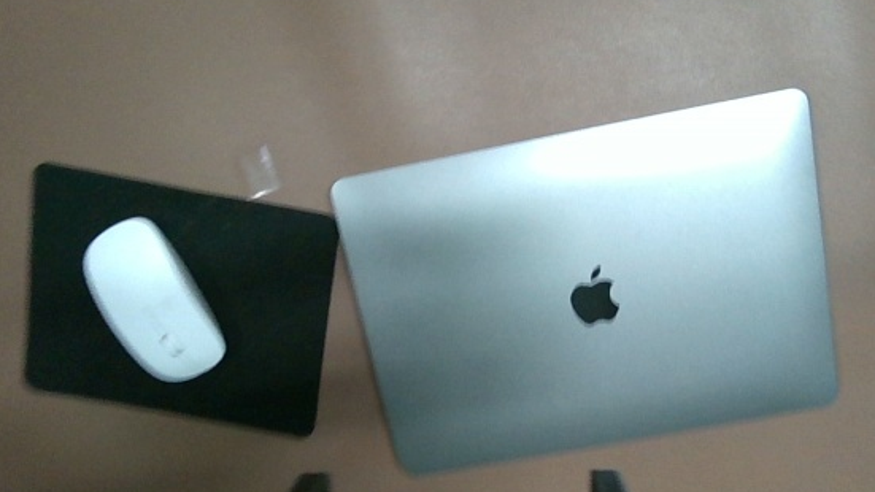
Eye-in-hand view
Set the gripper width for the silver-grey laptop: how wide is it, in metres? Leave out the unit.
0.209

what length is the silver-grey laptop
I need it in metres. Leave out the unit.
0.303

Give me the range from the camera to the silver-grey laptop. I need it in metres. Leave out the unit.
0.402

